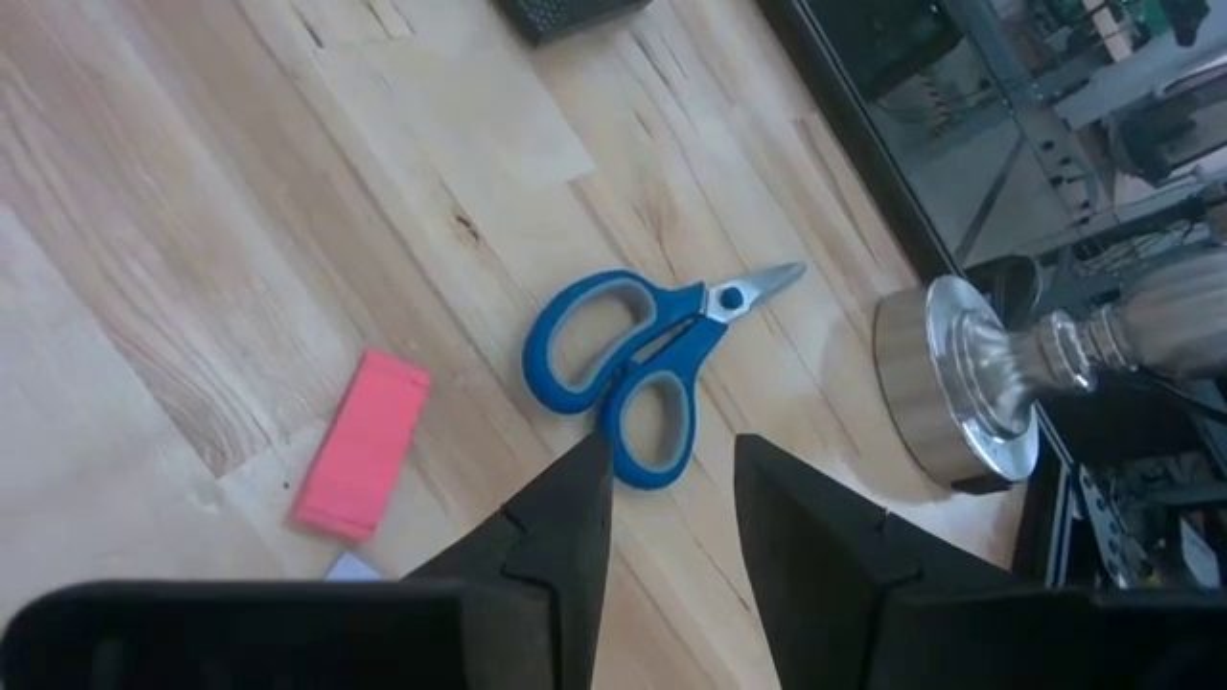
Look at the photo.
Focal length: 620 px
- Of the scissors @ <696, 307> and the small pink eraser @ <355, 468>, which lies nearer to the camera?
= small pink eraser
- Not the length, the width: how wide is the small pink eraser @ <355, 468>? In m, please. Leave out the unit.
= 0.019
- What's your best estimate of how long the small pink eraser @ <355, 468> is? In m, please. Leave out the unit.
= 0.047
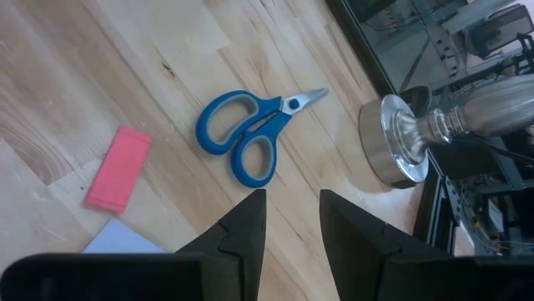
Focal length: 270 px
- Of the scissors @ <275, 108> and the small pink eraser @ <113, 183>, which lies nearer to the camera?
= small pink eraser
